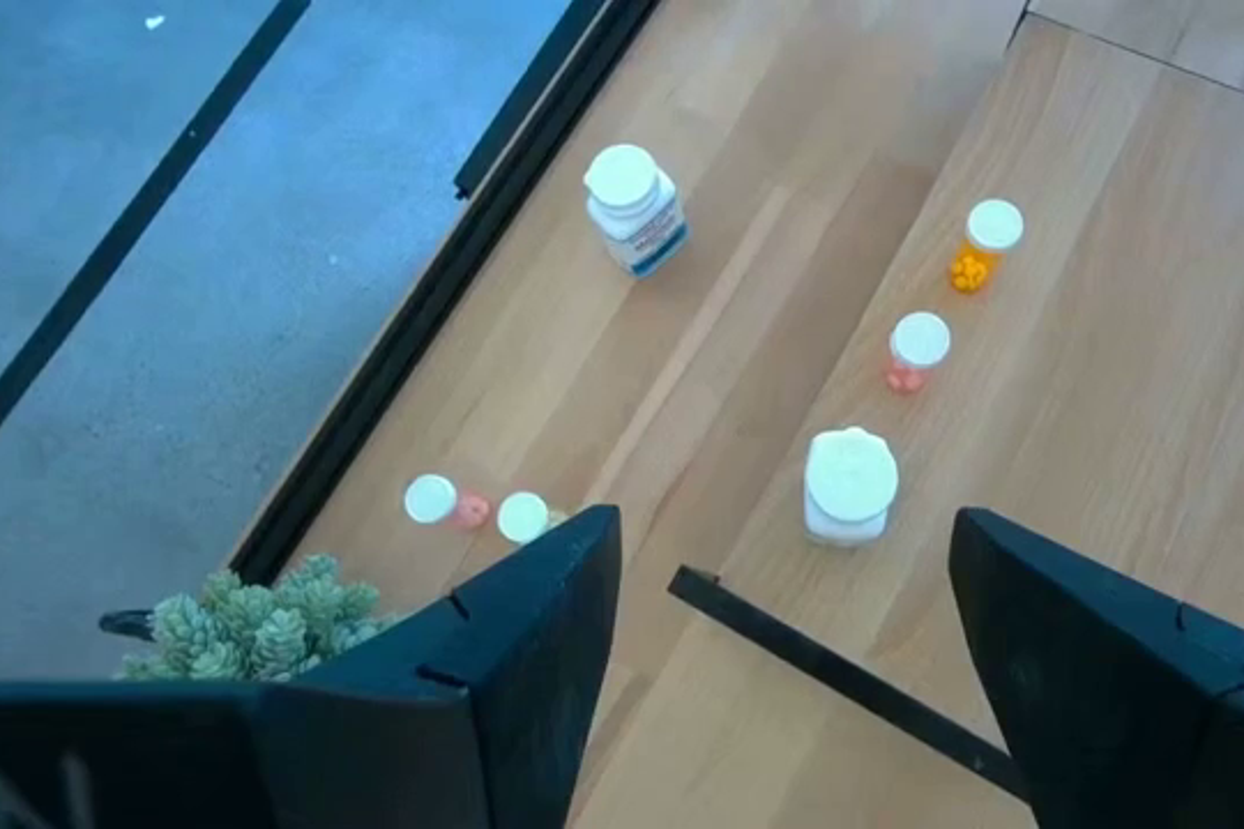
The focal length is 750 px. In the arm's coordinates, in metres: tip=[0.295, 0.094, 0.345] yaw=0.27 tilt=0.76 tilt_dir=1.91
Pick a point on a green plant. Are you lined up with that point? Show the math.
Green plant: pixel (240, 627)
Spot straight below the gripper: (781, 666)
Error right in the image ≈ -0.249 m
Error up in the image ≈ 0.023 m
Image right, in the arm's axes = (cos(yaw), sin(yaw)) = (cos(0.27), sin(0.27)) = (0.964, 0.267)
Image up, in the arm's axes = (-sin(yaw), cos(yaw)) = (-0.267, 0.964)
Move = error right · image right + error up · image up = -0.249 · (0.964, 0.267) + 0.023 · (-0.267, 0.964) = (-0.246, -0.044) m
Target = tip + move = (0.295, 0.094) + (-0.246, -0.044) = (0.049, 0.050) m
Length of the move = √((-0.246)² + (-0.044)²) = 0.250 m
Lined up (within 0.02 m)? 0.250 ≥ 0.02, so no
